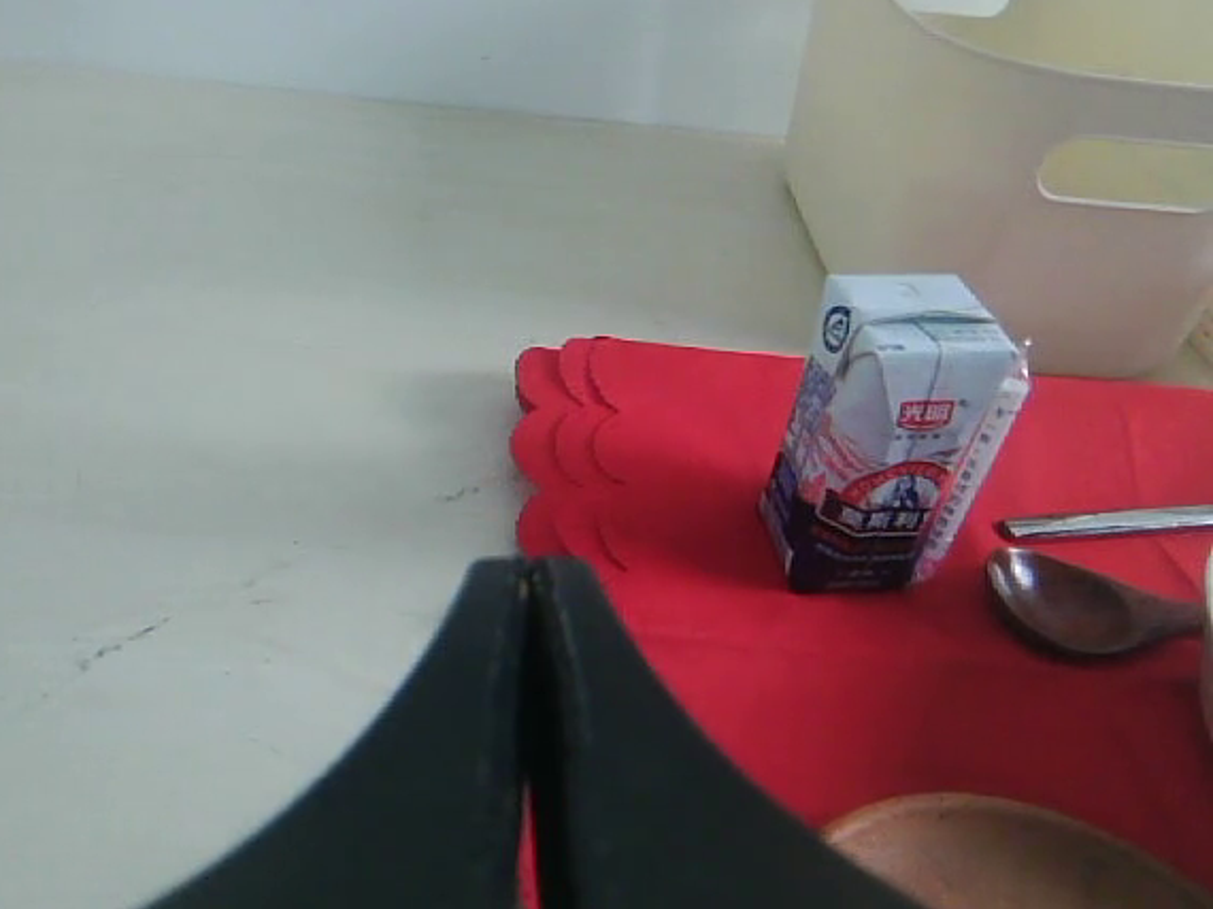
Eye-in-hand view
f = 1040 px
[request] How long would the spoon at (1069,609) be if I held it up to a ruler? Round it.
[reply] 6 centimetres
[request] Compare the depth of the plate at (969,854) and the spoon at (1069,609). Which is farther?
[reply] the spoon
